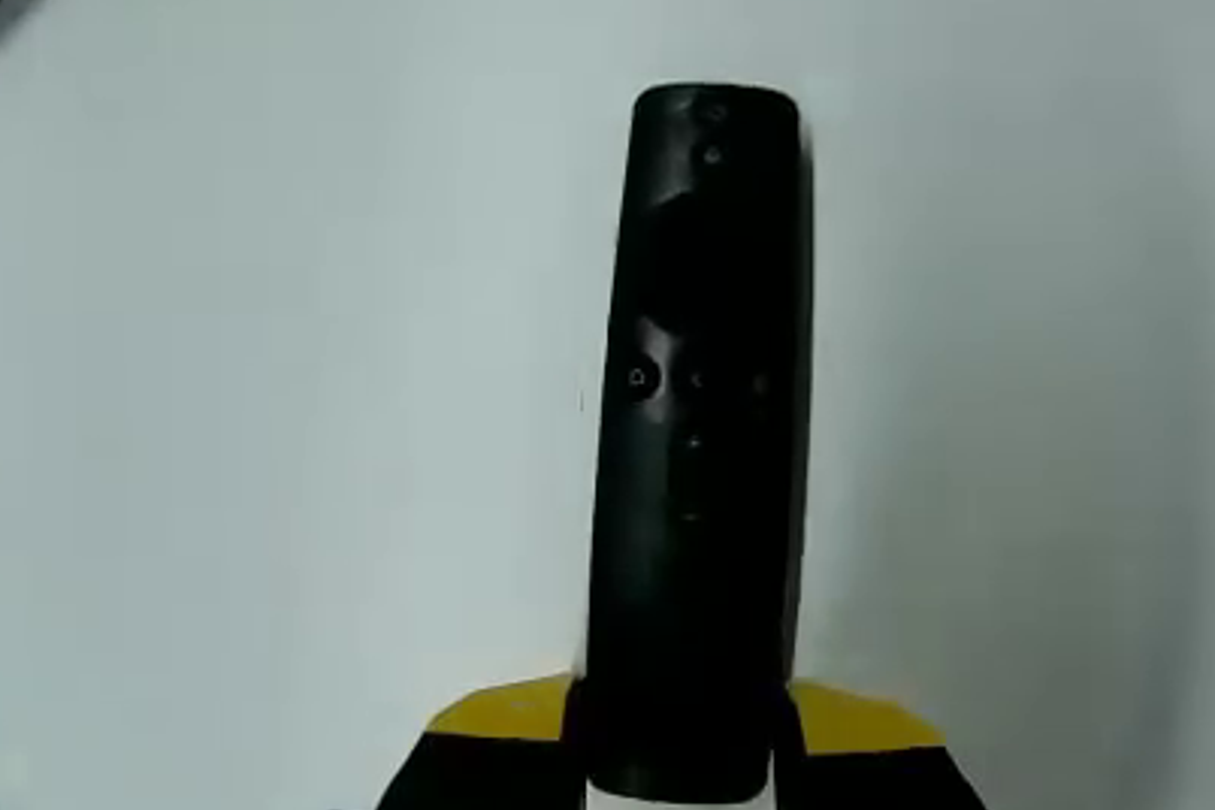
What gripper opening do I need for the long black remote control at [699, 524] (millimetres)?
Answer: Roughly 35 millimetres.
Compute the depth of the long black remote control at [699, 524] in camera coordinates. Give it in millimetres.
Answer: Close to 106 millimetres.
